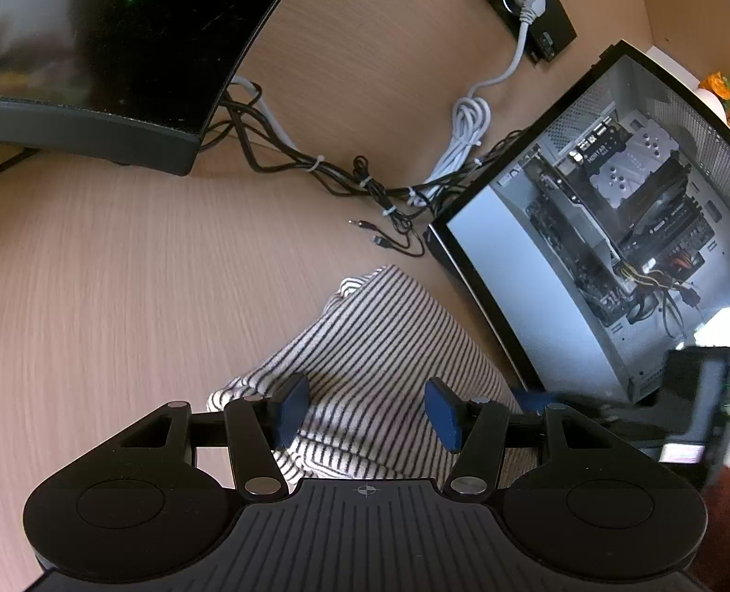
Q: What depth would a depth sensor at the camera report for the striped garment at (377, 347)?
1. 0.362 m
2. 0.166 m
A: 2
Q: Taking depth into account, what's the distance between the spot at (130, 377) and the striped garment at (377, 347)?
1. 0.060 m
2. 0.127 m
A: 2
Q: Determine the additional camera distance of the open PC case at (610, 226) over the wooden desk at (130, 273).
1. 0.067 m
2. 0.140 m
A: 2
Q: Is the spot at (130, 377) more in the foreground than the spot at (104, 418)?
1. No
2. Yes
A: 1
Q: How far is the open PC case at (610, 226) away from the spot at (104, 418)?
1. 0.772 m
2. 0.461 m
A: 2
Q: Estimate depth: the spot at (319, 135).
1. 0.366 m
2. 0.173 m
3. 0.776 m
A: 1
Q: the spot at (583, 47) vs the spot at (254, 73), which is further away
1. the spot at (254, 73)
2. the spot at (583, 47)
A: 2
Q: What's the z-distance of the spot at (210, 457) from the camera?
1. 0.271 m
2. 0.074 m
3. 0.142 m
4. 0.518 m
A: 3
